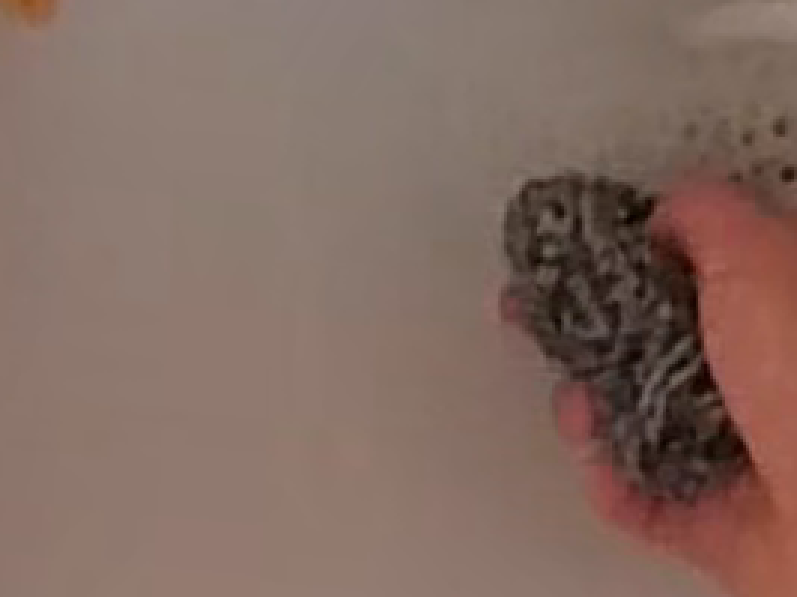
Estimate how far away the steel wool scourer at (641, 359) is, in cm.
51.7
